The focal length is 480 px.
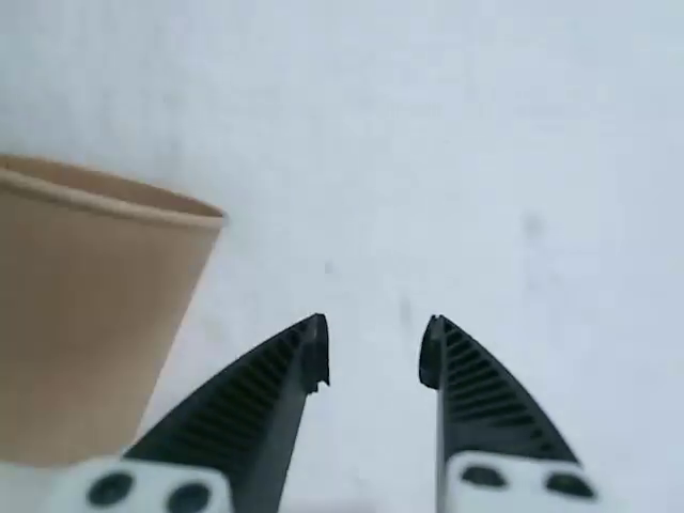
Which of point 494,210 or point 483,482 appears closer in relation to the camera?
point 483,482

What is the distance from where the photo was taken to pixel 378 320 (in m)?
0.215

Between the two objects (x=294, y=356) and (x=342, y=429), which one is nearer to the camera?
(x=294, y=356)

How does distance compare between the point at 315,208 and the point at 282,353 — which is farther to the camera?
the point at 315,208

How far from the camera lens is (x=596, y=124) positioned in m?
0.222

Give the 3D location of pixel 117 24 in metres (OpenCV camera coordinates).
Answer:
(-0.085, -0.084, 0.174)

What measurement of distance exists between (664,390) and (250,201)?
232mm

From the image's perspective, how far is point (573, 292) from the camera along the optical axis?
0.767 feet

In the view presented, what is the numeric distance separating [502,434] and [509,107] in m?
0.164

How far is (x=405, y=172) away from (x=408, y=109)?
0.026 meters

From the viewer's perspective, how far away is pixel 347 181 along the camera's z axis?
0.203 m

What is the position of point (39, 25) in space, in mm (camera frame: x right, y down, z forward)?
(-111, -82, 169)

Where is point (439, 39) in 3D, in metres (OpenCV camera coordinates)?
(0.036, -0.090, 0.201)

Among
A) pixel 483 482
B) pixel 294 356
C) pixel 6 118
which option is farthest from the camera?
pixel 6 118

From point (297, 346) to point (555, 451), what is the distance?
0.061 meters

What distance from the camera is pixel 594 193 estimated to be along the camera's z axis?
8.97 inches

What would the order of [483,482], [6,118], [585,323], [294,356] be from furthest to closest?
[585,323] → [6,118] → [294,356] → [483,482]

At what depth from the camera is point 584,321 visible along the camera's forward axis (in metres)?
0.237

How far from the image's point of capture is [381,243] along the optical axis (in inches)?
8.28

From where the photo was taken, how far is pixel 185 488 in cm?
7.4

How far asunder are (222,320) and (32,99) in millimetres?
106

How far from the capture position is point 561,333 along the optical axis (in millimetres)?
236

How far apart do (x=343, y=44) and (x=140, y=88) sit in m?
0.080
